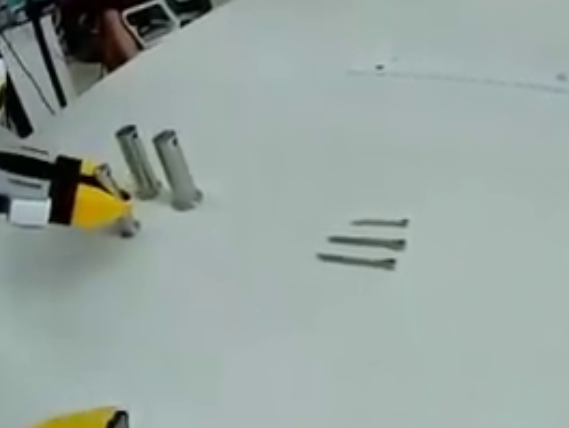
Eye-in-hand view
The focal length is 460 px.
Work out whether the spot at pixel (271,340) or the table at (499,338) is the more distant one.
The spot at pixel (271,340)
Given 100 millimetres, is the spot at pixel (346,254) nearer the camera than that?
No
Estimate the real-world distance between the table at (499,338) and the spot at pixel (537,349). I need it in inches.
~0.9 inches
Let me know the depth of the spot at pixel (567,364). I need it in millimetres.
~198 millimetres
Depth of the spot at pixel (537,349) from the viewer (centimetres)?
~21.1 centimetres
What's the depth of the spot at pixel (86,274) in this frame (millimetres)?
~337 millimetres
